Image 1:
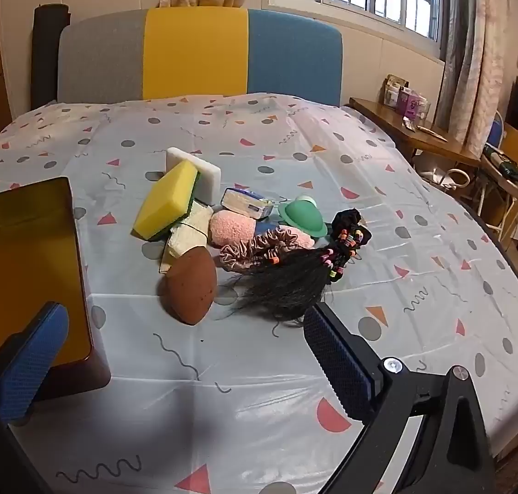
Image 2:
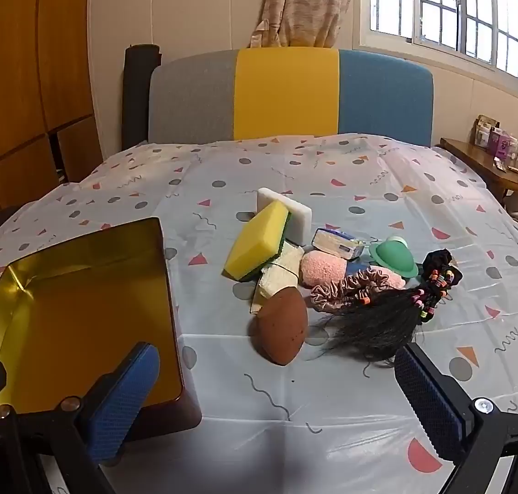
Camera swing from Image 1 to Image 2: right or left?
left
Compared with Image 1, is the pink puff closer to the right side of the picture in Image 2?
yes
